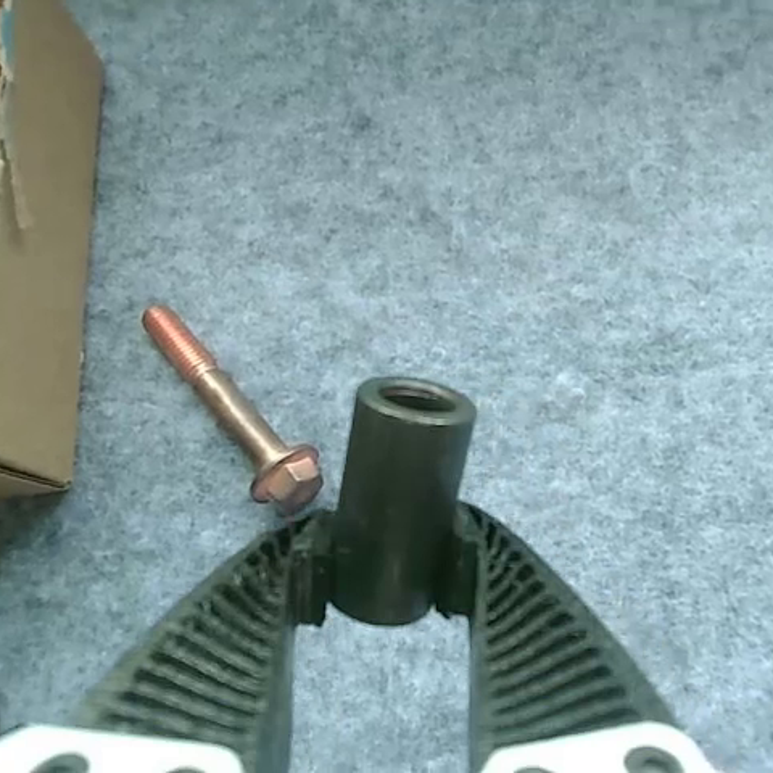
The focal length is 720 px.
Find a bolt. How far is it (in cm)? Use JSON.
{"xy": [287, 479], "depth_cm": 18.6}
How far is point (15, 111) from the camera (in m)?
0.186
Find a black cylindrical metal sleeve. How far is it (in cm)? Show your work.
Location: (413, 425)
Opposite edges: (374, 622), (420, 380)
Size in the image = √((420 - 374)² + (622 - 380)²) = 246 px
True size ≈ 3.9 cm
Depth = focal length × true size / size in the image = 720 × 3.9 / 246 = 11.4 cm
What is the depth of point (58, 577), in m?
0.198
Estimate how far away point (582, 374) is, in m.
0.204
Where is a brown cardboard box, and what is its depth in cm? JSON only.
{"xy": [0, 87], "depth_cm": 18.2}
